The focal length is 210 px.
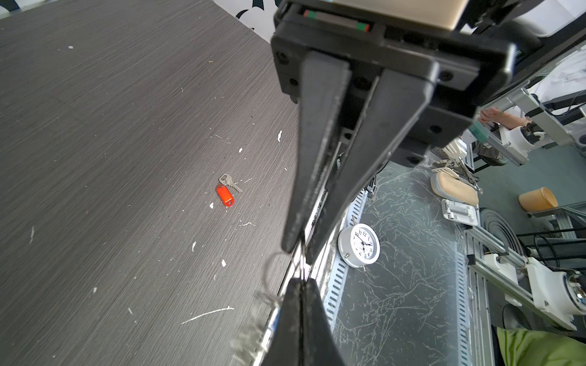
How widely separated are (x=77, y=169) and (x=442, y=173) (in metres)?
0.91

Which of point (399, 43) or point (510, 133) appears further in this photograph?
point (510, 133)

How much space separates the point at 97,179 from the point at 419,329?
27.98 inches

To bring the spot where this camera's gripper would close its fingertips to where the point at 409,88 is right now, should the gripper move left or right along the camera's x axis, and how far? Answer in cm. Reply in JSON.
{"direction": "right", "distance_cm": 4.0}

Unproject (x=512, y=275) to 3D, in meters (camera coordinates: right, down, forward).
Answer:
(0.690, 0.308, 0.666)

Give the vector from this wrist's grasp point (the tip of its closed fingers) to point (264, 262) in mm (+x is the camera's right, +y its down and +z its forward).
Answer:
(-71, 110, 308)

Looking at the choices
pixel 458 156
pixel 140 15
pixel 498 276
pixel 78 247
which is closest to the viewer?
pixel 78 247

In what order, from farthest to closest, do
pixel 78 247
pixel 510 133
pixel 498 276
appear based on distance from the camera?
pixel 510 133, pixel 498 276, pixel 78 247

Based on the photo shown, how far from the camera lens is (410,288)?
19.73 inches

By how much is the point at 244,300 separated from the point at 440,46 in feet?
1.36

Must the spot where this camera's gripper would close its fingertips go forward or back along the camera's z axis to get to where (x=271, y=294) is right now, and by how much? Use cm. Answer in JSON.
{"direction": "forward", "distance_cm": 29.1}

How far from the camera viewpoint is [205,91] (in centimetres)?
50.4

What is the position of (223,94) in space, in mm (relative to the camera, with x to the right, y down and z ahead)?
(-196, -191, 520)

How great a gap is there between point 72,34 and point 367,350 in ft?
2.83

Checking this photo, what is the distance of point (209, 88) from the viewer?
51.1cm

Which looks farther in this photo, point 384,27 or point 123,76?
point 123,76

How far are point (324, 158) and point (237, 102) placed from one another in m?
0.50

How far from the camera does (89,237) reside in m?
0.32

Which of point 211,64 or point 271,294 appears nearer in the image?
point 271,294

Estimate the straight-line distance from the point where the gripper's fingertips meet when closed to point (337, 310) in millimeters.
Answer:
388

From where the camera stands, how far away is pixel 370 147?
8.0cm

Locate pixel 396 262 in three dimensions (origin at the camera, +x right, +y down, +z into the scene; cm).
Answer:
(24.0, 20.6, 51.4)

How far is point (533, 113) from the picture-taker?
0.55 metres

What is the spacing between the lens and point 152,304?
0.32 m

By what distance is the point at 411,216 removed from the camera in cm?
59.8

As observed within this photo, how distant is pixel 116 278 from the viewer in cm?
31.3

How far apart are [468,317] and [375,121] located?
2.344 feet
